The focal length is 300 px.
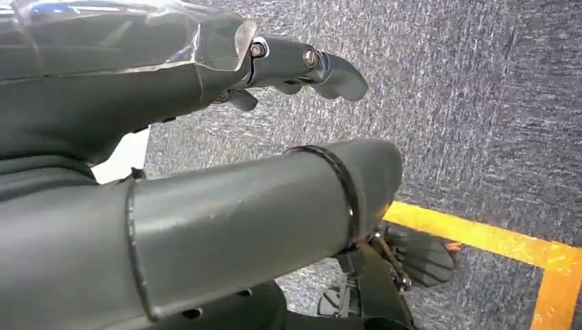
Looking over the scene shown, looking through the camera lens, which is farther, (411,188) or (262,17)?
(262,17)

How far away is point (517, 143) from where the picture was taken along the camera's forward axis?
19.12 inches

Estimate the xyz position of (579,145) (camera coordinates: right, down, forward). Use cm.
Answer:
(43.5, -3.2, 44.4)

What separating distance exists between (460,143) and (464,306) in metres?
0.29

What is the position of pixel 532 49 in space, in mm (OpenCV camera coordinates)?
(395, -190, 481)

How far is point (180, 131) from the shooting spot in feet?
3.28

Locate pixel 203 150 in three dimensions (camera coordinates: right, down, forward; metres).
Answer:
(-0.271, -0.052, 0.931)

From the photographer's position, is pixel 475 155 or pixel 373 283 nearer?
pixel 373 283

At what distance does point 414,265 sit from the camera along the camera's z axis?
1.818 feet

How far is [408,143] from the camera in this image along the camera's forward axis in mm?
585

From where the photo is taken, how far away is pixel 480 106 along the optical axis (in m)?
0.52

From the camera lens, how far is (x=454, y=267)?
1.721 ft

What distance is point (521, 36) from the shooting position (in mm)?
490

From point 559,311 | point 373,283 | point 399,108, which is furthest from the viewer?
point 399,108

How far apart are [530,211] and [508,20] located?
12.66 inches

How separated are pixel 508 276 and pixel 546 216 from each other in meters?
0.11

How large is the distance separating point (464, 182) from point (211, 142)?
2.225ft

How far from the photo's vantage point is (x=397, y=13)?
0.61 metres

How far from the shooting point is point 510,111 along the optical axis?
49.2cm

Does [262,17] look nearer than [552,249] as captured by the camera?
No

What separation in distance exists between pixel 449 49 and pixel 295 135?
1.206 feet

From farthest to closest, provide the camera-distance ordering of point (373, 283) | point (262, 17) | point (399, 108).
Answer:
point (262, 17), point (399, 108), point (373, 283)

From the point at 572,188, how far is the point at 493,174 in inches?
3.98
